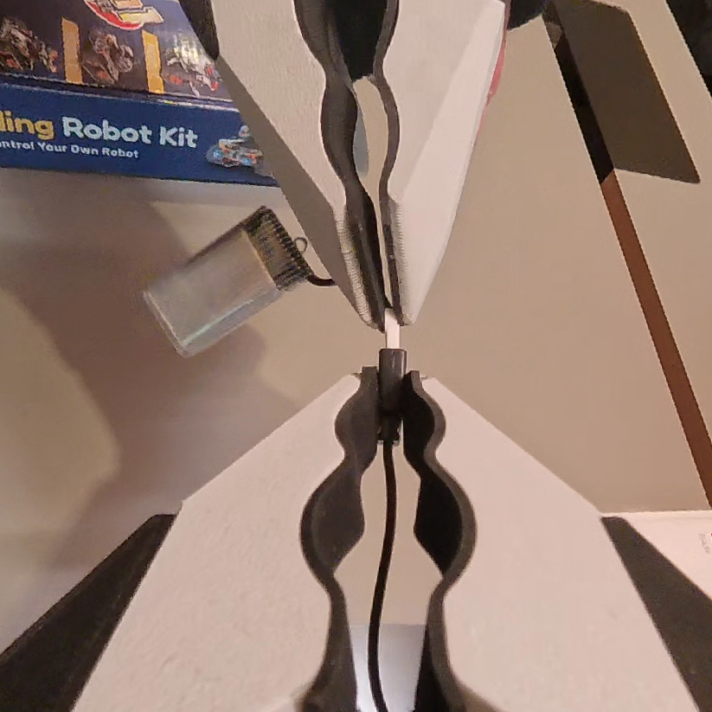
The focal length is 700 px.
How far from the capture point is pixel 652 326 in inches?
20.97

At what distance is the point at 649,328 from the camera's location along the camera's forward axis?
535 mm

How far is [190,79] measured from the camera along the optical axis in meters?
0.435

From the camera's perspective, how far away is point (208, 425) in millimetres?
373

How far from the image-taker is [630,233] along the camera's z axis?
1.889 ft

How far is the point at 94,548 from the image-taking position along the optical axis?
32.0 cm

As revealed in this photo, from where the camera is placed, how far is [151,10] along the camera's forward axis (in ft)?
1.499

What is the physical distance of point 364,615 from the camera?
33.6 cm
